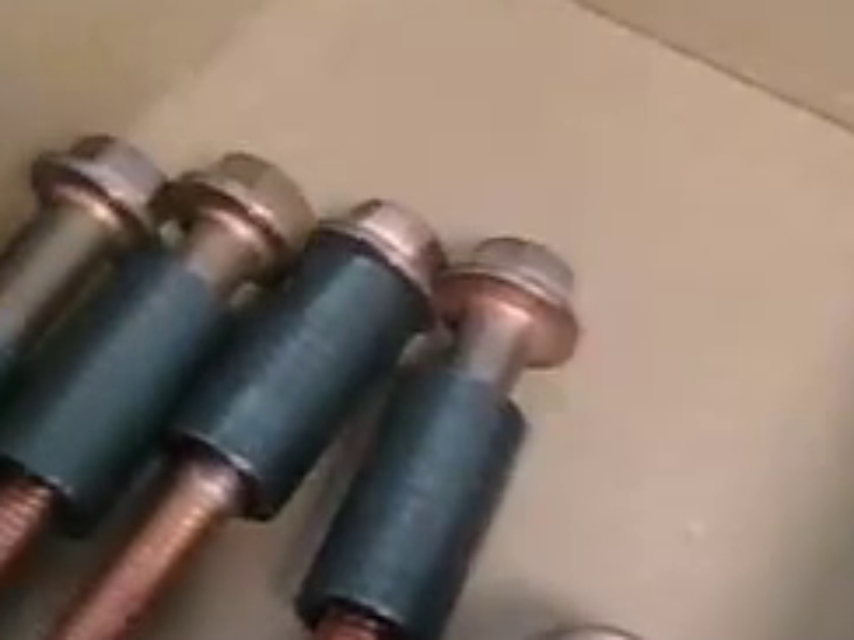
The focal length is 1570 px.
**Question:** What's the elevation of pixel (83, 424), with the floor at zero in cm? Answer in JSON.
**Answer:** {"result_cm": 1.7}

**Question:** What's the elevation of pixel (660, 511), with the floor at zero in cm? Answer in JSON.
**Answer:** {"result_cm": 0.0}

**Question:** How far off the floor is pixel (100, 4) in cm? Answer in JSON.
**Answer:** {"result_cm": 3.0}

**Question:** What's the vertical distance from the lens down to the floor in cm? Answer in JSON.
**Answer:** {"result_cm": 18.6}

